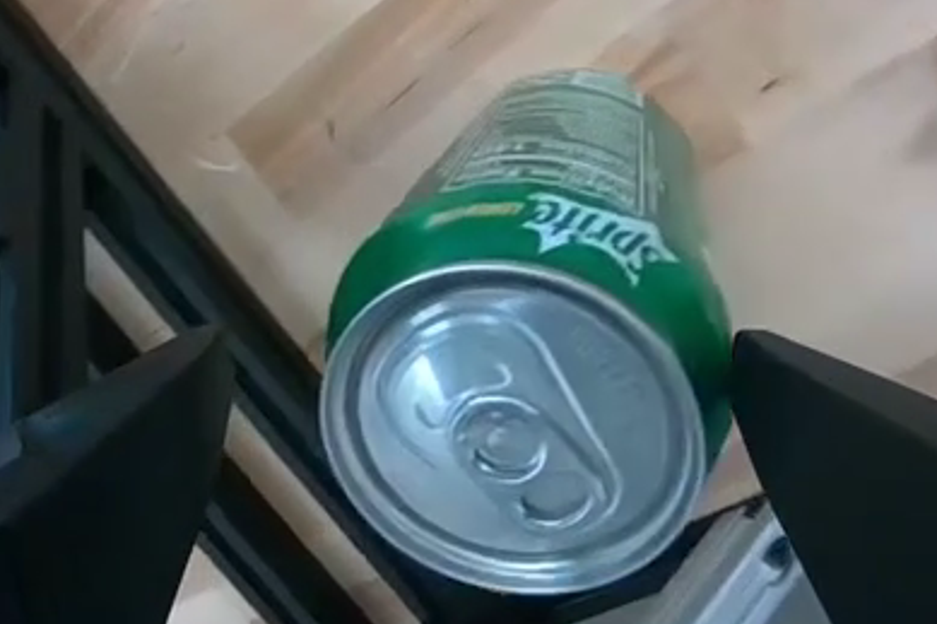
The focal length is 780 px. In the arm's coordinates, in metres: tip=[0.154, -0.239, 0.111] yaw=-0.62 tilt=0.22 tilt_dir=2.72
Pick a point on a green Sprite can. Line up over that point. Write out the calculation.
Green Sprite can: pixel (526, 418)
Going straight down, the gripper lands at: (483, 359)
Error right in the image: about 0.006 m
Error up in the image: about -0.002 m
Image right, in the arm's axes = (cos(yaw), sin(yaw)) = (cos(-0.62), sin(-0.62)) = (0.814, -0.581)
Image up, in the arm's axes = (-sin(yaw), cos(yaw)) = (0.581, 0.814)
Move = error right * image right + error up * image up = 0.006 * (0.814, -0.581) + (-0.002) * (0.581, 0.814) = (0.004, -0.005) m
New position = tip + move = (0.154, -0.239) + (0.004, -0.005) = (0.158, -0.244) m
Distance to move = sqrt(0.004^2 + (-0.005)^2) = 0.006 m
Lined up already (within 0.02 m)? 0.006 < 0.02, so yes
